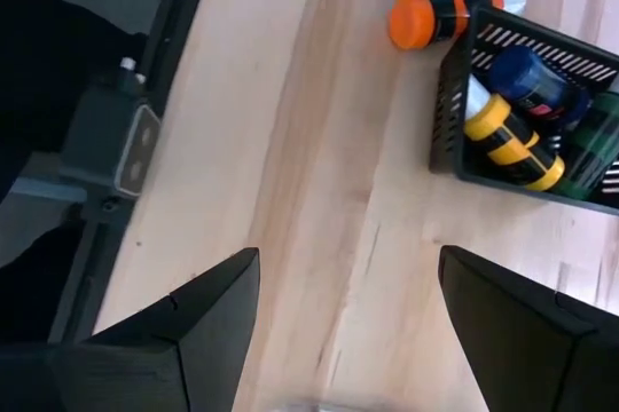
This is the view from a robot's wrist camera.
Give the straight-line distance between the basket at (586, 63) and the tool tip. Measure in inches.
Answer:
I'd put it at 10.1 in.
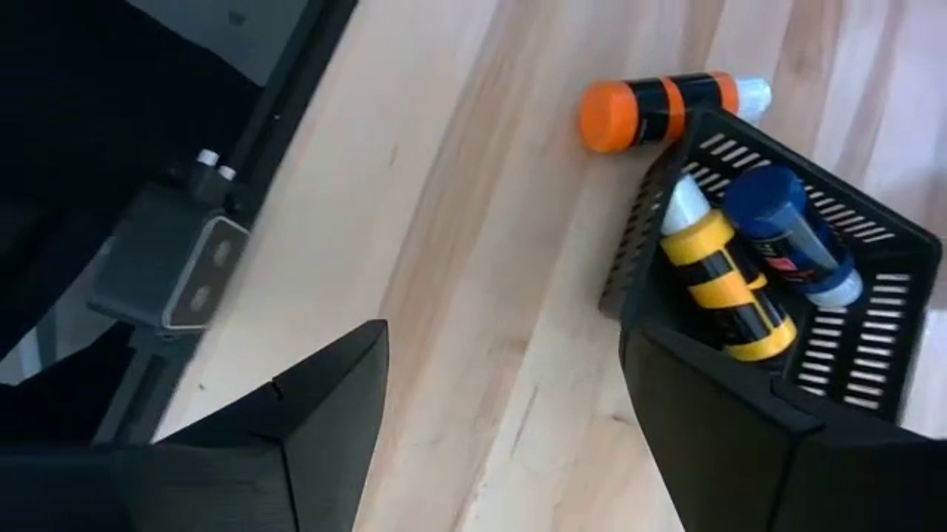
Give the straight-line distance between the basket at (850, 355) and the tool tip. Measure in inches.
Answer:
I'd put it at 9.5 in.
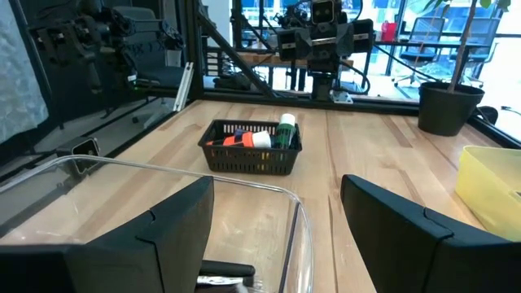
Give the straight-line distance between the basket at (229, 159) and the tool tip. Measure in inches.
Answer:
I'd put it at 12.0 in.
